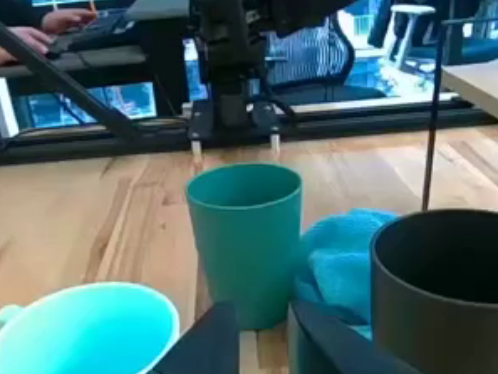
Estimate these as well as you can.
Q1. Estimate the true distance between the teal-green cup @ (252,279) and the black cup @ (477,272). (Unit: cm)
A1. 14.9 cm

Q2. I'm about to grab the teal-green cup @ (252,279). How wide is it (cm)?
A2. 6.7 cm

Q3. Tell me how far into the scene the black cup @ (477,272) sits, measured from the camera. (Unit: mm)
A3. 241 mm

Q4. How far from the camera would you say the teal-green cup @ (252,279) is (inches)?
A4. 14.1 in

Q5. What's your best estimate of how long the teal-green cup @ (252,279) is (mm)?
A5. 115 mm

